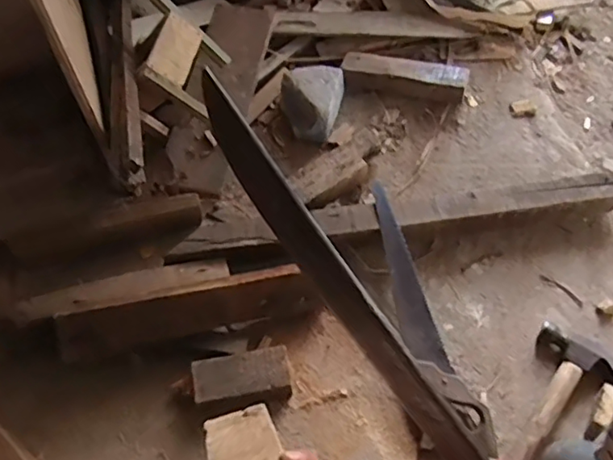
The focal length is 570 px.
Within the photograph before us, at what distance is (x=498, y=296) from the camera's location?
86.0 centimetres

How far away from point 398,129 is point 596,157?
360 mm

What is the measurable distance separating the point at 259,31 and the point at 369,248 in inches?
19.34

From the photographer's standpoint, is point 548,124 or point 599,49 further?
point 599,49

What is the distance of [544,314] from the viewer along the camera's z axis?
0.844 m

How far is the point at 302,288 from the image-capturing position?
0.803 m

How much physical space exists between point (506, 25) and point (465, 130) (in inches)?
10.76

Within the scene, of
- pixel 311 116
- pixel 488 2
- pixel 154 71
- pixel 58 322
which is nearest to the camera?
pixel 58 322

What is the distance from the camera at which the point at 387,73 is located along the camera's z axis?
105.7cm

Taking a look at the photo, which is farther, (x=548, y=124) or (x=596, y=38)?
(x=596, y=38)

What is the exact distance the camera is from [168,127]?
1.009m

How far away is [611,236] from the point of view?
92.0 cm

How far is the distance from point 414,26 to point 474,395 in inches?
28.56

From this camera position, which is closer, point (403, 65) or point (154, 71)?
point (154, 71)

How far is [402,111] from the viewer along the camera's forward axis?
3.546 feet

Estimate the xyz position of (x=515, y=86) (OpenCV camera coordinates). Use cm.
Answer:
(40.2, -27.6, 110.2)

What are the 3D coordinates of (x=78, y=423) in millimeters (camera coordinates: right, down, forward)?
(-302, 256, 757)

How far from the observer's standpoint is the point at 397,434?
748mm

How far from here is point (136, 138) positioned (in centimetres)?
77.3

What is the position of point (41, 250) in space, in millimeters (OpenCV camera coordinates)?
(-411, 32, 886)

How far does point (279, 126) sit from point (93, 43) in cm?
37.2

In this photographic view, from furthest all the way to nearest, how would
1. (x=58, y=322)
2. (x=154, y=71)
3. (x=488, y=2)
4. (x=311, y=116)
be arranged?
(x=488, y=2) → (x=311, y=116) → (x=154, y=71) → (x=58, y=322)

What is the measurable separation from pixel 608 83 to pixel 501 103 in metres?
0.262
